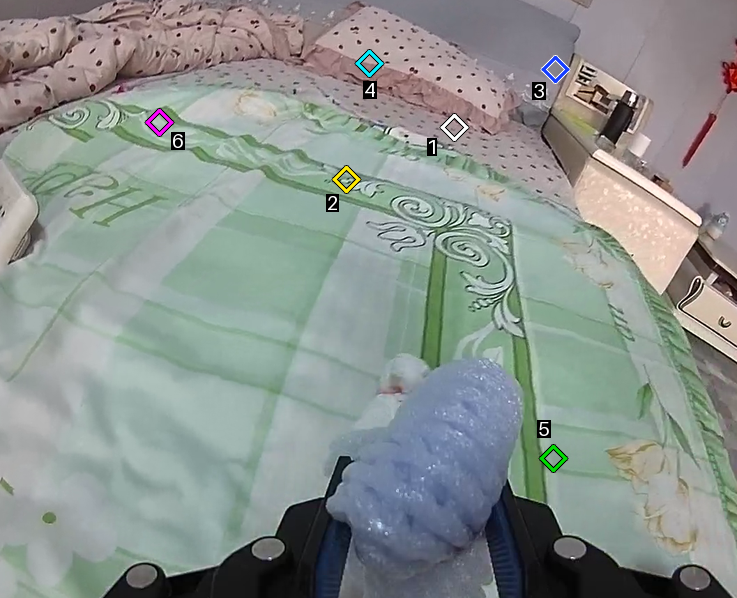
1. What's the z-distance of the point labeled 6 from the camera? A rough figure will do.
Approx. 0.5 meters
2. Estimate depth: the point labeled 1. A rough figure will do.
Approx. 1.3 meters
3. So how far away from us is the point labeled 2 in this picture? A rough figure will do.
Approx. 0.6 meters
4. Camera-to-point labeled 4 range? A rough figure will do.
Approx. 1.4 meters
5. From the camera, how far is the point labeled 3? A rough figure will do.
Approx. 1.6 meters
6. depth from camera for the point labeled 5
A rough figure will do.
Approx. 0.3 meters
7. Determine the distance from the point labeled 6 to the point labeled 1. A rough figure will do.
Approx. 1.0 meters
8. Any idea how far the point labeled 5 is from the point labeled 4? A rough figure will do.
Approx. 1.5 meters
